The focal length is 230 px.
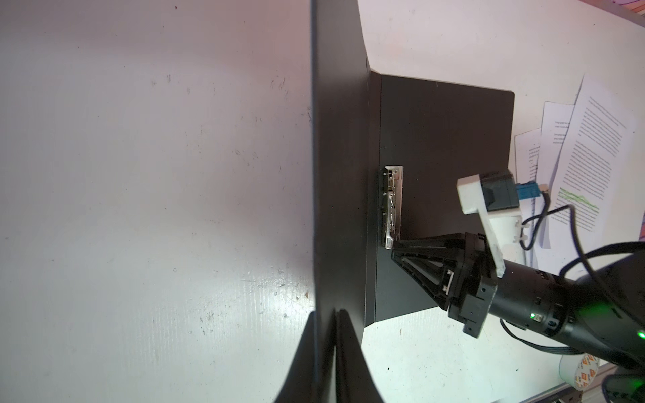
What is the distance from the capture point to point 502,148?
352 mm

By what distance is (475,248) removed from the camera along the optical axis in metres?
0.232

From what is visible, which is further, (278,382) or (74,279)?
(278,382)

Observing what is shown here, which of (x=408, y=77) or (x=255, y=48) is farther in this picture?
(x=408, y=77)

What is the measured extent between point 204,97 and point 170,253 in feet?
0.494

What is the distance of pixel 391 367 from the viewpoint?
1.113 ft

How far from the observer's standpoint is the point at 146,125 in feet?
0.685

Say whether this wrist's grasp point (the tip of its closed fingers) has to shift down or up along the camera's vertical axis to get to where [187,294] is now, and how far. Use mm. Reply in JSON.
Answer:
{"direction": "down", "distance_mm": 44}

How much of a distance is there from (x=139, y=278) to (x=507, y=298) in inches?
14.28

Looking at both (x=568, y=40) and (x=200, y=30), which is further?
(x=568, y=40)

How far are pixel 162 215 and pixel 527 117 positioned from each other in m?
0.527

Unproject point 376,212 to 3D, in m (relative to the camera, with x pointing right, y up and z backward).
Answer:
(0.069, -0.017, -0.295)

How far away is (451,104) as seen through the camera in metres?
0.312

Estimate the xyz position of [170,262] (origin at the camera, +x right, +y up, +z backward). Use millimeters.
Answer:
(-156, -61, -229)

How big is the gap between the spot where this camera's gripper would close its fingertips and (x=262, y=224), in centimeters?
17.4

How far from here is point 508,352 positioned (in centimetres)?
42.6

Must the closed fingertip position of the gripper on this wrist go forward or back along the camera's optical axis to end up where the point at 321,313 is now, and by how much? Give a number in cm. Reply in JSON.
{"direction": "back", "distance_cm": 2.0}

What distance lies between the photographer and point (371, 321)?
1.029 feet

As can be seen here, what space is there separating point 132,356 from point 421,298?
359 mm

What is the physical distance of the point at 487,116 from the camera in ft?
1.098

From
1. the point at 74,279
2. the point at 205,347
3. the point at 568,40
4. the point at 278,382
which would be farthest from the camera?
the point at 568,40

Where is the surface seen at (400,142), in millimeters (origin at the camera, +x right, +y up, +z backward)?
(100, 68, -293)

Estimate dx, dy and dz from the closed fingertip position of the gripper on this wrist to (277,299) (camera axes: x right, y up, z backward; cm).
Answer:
(-5.4, -6.2, -17.5)

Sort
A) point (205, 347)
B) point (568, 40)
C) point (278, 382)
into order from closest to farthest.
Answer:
point (205, 347) → point (278, 382) → point (568, 40)

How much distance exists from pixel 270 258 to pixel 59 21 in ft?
0.861

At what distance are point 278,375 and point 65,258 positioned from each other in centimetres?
24.9

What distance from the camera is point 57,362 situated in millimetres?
210
